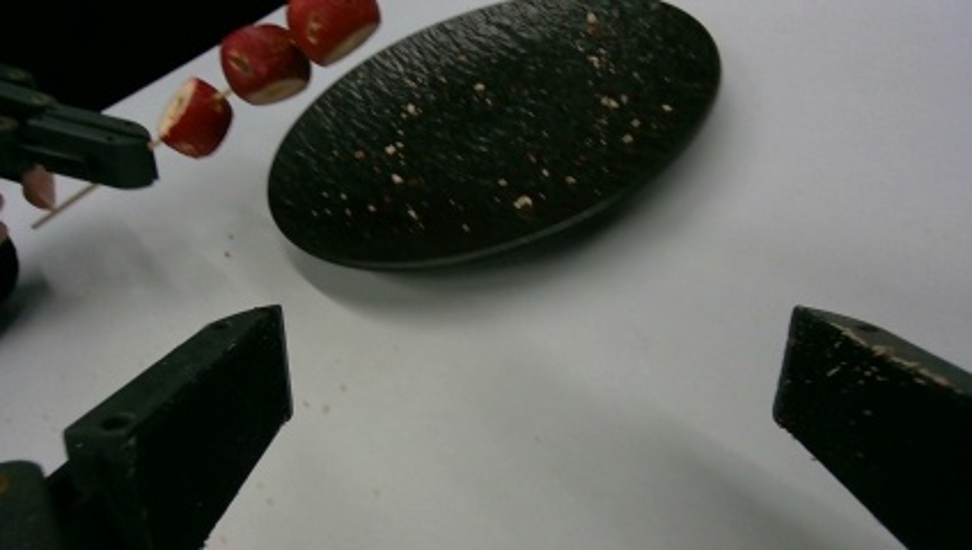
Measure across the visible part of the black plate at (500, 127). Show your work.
Actual size ~ 19.7 cm
Edge pixels: (271, 204), (717, 55)
Size in the image = sqrt((717 - 271)**2 + (204 - 55)**2) = 470 px
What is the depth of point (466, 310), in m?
0.18
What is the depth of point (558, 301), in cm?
17.0
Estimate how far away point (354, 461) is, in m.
0.15
